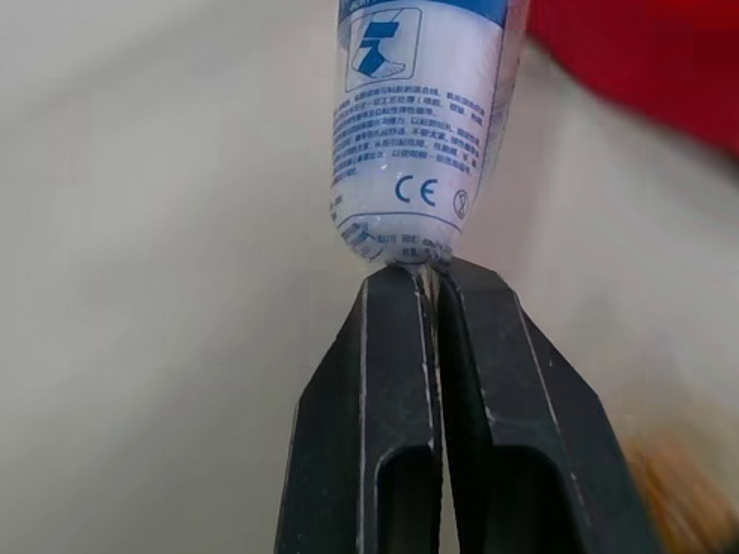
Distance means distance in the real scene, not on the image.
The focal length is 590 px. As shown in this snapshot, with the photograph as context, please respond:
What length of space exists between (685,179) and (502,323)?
0.274 feet

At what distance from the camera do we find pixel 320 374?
7.0 cm

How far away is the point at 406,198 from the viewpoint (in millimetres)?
89

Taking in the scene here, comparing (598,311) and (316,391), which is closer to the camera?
(316,391)

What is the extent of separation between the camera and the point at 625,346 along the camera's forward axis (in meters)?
0.12

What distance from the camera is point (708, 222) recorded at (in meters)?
0.13

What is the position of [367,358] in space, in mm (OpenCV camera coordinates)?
(0, 9, 67)

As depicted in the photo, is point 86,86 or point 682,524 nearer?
point 682,524

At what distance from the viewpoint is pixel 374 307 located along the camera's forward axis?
0.254ft

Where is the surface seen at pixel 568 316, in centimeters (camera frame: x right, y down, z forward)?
(3.9, 0.8, 11.7)

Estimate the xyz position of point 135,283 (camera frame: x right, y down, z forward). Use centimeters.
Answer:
(-4.9, 0.1, 12.2)

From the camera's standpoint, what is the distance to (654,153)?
0.433 ft

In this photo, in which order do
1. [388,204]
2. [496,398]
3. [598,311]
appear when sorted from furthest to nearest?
[598,311]
[388,204]
[496,398]

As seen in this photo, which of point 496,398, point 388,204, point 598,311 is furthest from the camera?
point 598,311

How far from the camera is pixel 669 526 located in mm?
89

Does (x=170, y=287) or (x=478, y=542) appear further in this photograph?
(x=170, y=287)

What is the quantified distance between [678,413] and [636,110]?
6.9cm

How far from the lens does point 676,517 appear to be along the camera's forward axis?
0.298 ft

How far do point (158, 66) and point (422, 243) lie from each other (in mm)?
93

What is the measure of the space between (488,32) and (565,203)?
0.04 metres

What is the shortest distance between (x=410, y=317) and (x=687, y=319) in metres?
0.07

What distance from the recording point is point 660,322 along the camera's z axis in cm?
11.8
